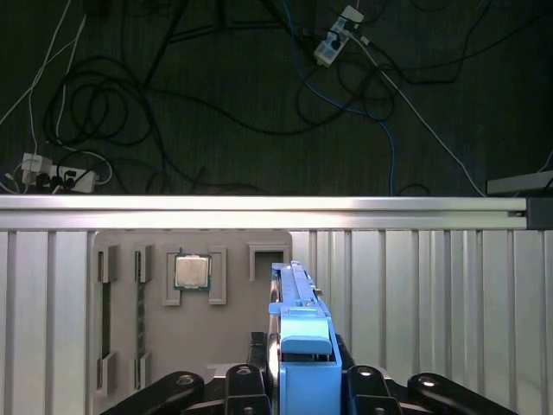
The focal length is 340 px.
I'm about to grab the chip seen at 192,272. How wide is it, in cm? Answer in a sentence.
Side to side, the width of the chip seen at 192,272 is about 3.6 cm.
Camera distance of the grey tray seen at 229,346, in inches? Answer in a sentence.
The grey tray seen at 229,346 lies at roughly 14.2 in from the camera.
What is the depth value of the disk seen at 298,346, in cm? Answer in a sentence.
In camera coordinates, the disk seen at 298,346 has a depth of 11.6 cm.
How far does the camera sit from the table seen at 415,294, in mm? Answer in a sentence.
The table seen at 415,294 lies at roughly 390 mm from the camera.
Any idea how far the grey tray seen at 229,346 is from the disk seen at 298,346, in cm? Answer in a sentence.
Measured point to point, the grey tray seen at 229,346 and the disk seen at 298,346 are 26.8 cm apart.
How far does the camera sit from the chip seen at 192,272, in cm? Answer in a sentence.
From where the picture was taken, the chip seen at 192,272 is about 34.9 cm away.
